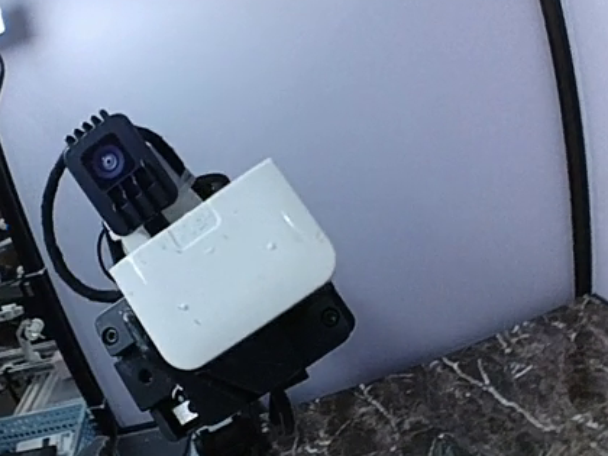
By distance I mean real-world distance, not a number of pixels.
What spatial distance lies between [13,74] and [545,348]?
102.3 cm

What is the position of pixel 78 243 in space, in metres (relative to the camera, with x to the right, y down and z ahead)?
(-0.374, 0.029, 0.768)

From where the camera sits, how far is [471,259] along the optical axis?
35.76 inches

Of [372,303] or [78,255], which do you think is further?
[372,303]

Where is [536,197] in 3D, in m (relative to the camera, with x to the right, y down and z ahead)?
(0.460, -0.057, 0.909)

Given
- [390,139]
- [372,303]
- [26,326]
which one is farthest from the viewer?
[26,326]

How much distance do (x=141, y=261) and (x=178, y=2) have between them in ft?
2.24

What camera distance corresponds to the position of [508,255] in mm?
925

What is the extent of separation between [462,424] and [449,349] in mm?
248

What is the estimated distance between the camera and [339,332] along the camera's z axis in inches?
7.89

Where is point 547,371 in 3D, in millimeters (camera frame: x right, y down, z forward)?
(416, 244, 754)

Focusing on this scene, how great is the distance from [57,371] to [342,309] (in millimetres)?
1150

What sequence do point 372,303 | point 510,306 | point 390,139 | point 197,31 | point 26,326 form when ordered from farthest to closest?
point 26,326 > point 510,306 > point 372,303 > point 390,139 > point 197,31

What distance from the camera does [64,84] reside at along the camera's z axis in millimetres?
694

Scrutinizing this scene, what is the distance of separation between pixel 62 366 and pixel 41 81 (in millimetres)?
735

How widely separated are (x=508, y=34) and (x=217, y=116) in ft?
1.79

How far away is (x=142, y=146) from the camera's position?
208 mm

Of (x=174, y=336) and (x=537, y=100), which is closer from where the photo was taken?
(x=174, y=336)

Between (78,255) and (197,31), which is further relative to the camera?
(78,255)

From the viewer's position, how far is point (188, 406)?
0.21m

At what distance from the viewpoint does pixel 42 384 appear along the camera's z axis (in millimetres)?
1092

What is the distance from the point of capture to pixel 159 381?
20.9 centimetres

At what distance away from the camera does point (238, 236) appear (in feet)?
0.42
